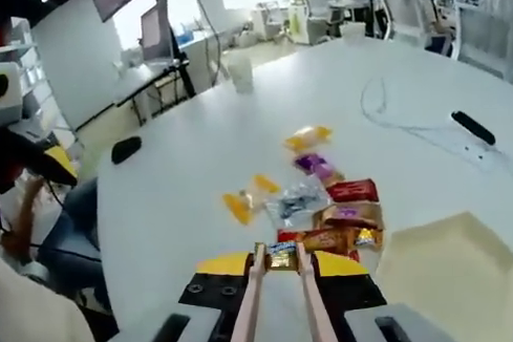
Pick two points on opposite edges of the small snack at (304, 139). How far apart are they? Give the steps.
Physical size ≈ 7.4 cm
Edges: (288, 147), (327, 128)
Apparent size = √((327 − 288)² + (147 − 128)²) = 43 px
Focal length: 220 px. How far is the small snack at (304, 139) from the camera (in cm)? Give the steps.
Distance = focal length × physical size ÷ apparent size = 220 × 7.4 ÷ 43 = 37.9 cm
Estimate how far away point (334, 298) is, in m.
0.06
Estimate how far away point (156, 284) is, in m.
0.22
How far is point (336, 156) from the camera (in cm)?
35.3
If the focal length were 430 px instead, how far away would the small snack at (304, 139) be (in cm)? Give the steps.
Distance = focal length × physical size ÷ apparent size = 430 × 7.4 ÷ 43 = 74.0 cm
